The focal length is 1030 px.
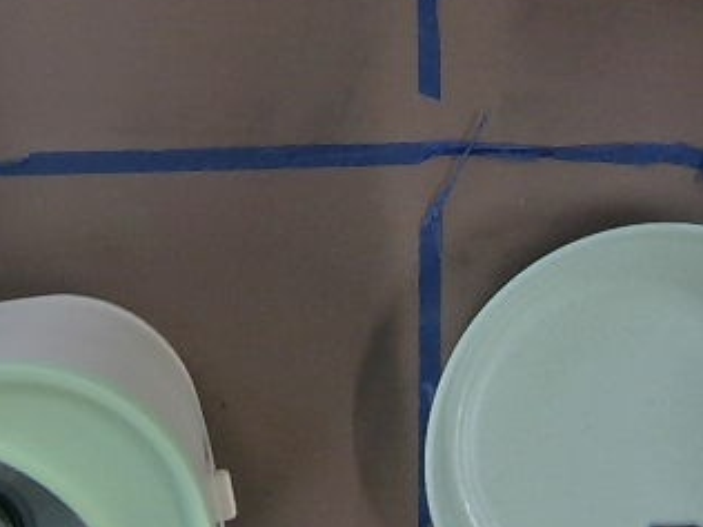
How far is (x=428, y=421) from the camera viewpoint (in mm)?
446

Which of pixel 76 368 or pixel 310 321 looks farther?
pixel 310 321

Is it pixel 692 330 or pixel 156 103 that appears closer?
pixel 156 103

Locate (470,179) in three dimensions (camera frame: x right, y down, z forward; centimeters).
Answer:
(5.2, -3.7, 45.7)

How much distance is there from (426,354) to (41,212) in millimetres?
181

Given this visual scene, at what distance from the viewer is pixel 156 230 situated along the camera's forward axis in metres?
0.44

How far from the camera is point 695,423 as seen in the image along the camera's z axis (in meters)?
0.48

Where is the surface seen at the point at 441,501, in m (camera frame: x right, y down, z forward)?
(0.038, 0.101, 0.456)

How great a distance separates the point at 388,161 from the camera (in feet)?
1.48

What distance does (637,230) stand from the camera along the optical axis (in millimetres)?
448

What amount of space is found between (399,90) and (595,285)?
120 mm

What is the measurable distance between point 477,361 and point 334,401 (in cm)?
6.6

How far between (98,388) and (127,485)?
0.093ft

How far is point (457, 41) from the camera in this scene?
0.45 meters

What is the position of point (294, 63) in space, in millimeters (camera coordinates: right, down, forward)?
(-24, -86, 438)

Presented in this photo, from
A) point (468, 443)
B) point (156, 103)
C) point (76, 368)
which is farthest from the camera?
point (468, 443)

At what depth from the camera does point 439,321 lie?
1.529ft

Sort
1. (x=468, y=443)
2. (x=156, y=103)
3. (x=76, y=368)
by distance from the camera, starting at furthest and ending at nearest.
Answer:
(x=468, y=443), (x=156, y=103), (x=76, y=368)

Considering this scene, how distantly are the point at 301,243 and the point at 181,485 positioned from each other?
0.580 feet

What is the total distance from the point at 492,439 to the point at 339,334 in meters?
0.08

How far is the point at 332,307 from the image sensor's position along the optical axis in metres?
0.46

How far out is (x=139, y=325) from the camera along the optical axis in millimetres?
408
